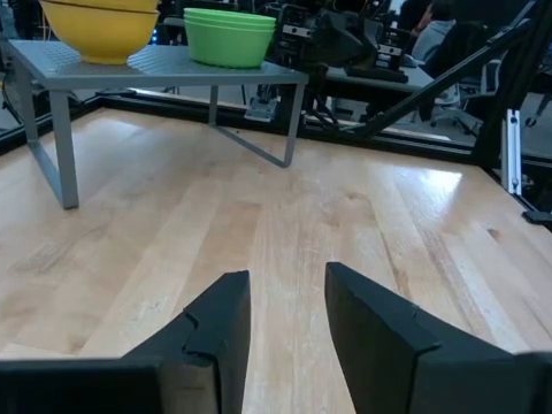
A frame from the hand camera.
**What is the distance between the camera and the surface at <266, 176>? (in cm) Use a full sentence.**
The image puts the surface at <266, 176> at a depth of 51.5 cm.

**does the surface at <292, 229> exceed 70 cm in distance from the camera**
Nope

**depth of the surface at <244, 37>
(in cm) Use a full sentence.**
The camera's distance to the surface at <244, 37> comes out to 43.4 cm.

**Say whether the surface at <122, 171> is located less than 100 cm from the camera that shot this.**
Yep

